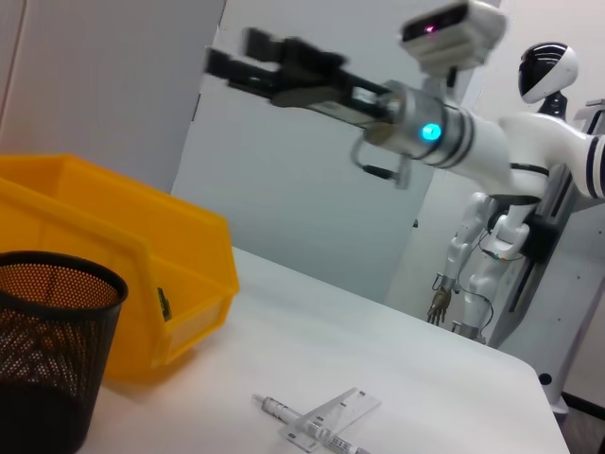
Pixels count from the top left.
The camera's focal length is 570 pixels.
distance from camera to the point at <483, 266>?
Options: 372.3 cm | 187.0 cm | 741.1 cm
187.0 cm
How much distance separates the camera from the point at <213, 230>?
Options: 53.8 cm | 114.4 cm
53.8 cm
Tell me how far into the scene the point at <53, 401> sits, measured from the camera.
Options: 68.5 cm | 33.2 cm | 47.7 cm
33.2 cm
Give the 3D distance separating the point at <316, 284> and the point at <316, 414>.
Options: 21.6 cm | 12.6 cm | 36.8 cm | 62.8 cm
36.8 cm
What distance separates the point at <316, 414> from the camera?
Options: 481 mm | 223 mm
481 mm
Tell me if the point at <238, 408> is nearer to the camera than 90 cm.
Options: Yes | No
Yes
